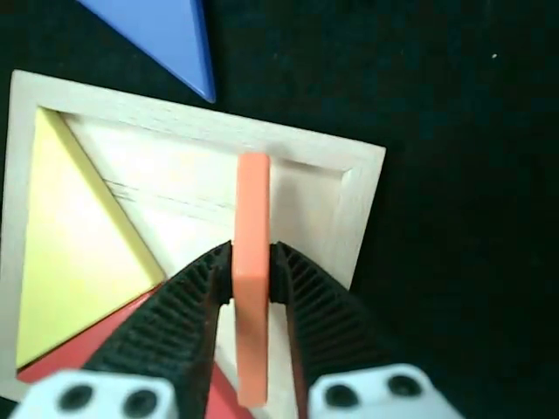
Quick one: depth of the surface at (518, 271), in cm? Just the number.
12.3
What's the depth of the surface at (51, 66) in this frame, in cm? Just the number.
13.5
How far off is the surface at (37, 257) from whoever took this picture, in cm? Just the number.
14.1
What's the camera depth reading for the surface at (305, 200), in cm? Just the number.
12.9
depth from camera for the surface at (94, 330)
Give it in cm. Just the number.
14.1
